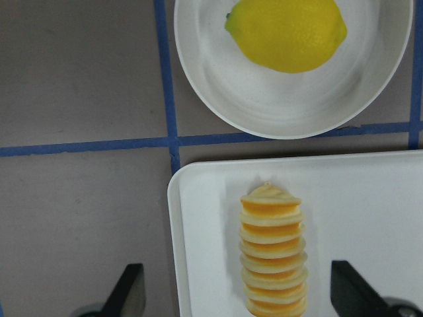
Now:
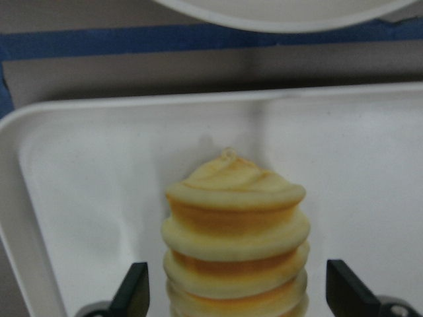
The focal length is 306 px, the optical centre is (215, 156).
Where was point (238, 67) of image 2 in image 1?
[271, 148]
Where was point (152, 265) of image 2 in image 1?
[230, 239]
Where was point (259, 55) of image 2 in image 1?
[280, 143]
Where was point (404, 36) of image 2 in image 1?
[344, 134]
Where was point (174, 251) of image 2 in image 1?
[243, 223]
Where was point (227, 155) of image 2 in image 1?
[267, 184]
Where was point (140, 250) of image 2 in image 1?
[225, 231]
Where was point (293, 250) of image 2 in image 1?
[295, 224]
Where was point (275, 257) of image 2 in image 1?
[287, 226]
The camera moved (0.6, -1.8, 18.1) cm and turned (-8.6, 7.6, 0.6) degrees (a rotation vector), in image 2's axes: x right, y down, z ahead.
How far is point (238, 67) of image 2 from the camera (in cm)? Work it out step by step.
In image 1: (271, 148)
Lens distortion: small
Corrected for the turn = (271, 148) rotated by (8.6, -7.6, -0.6) degrees = (230, 102)
Shift in y = 102 - 67 = 35 px
Pixels from centre = 102 - 156 = -54 px
Depth = (focal length * move down - pixels from centre * move ahead) / shift = (306 * (-1.8) - (-54) * 18.1) / 35 = (-550.8 - (-977.4)) / 35 = 426.6 / 35 = 12.2 cm
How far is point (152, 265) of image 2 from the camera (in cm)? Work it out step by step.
In image 1: (230, 239)
Lens distortion: small
Corrected for the turn = (230, 239) rotated by (8.6, -7.6, -0.6) degrees = (190, 191)
Shift in y = 191 - 265 = -74 px
Pixels from centre = 191 - 156 = 35 px
Depth = (focal length * move down - pixels from centre * move ahead) / shift = (306 * (-1.8) - 35 * 18.1) / (-74) = (-550.8 - 633.5) / (-74) = -1184.3 / (-74) = 16.0 cm
